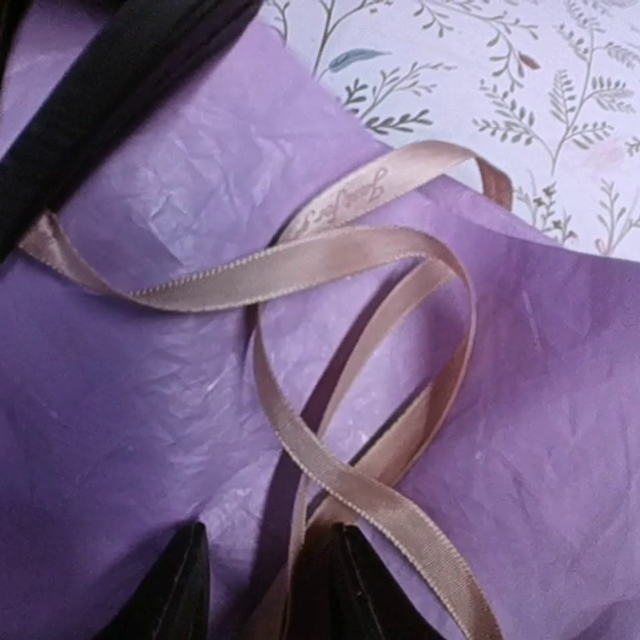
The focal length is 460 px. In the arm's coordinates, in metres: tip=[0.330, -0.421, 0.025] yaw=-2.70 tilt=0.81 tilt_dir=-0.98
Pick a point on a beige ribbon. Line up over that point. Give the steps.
Beige ribbon: at (315, 253)
Spot straight below the gripper: (270, 544)
Gap right in the image ≈ 0.013 m
Gap up in the image ≈ 0.060 m
Image right, in the arm's axes = (cos(yaw), sin(yaw)) = (cos(-2.70), sin(-2.70)) = (-0.904, -0.427)
Image up, in the arm's axes = (-sin(yaw), cos(yaw)) = (0.427, -0.904)
Move = gap right · image right + gap up · image up = 0.013 · (-0.904, -0.427) + 0.060 · (0.427, -0.904) = (0.014, -0.060) m
Goal = tip + move = (0.330, -0.421) + (0.014, -0.060) = (0.344, -0.481) m
Distance to move = √(0.014² + (-0.060)²) = 0.062 m
Lined up to begin with (within 0.02 m)? 0.062 ≥ 0.02, so no
